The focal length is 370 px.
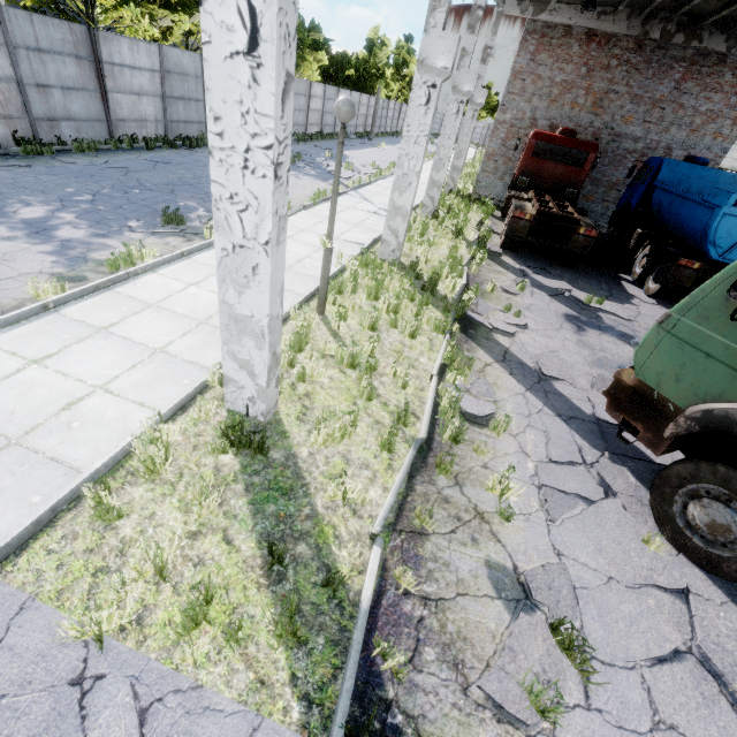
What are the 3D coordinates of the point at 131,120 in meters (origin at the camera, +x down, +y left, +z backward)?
(-10.60, 10.10, -15.73)

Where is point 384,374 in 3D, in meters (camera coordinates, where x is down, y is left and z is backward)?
(0.10, -0.25, -6.00)

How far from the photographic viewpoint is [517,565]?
3777 millimetres

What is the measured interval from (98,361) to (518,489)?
5.82 metres

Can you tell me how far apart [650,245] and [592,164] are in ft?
16.8

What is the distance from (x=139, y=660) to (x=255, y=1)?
15.3ft

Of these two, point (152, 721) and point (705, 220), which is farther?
point (705, 220)

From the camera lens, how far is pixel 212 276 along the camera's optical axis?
7.64m

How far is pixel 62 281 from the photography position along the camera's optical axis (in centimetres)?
607

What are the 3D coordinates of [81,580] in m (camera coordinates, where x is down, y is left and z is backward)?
(1.73, 2.33, -2.99)

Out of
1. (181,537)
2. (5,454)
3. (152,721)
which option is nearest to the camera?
(152,721)

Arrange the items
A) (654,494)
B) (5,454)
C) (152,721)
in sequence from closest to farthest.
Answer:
(152,721) < (5,454) < (654,494)

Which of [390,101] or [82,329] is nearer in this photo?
[82,329]

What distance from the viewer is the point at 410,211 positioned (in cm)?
955

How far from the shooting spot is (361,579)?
3393mm

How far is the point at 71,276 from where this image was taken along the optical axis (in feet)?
21.8

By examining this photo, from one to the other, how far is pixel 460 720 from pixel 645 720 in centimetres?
155

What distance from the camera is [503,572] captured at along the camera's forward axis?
145 inches

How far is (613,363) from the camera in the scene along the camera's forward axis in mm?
7805

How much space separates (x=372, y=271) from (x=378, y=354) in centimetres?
324

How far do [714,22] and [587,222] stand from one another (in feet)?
35.8

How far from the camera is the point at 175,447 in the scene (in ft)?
13.7
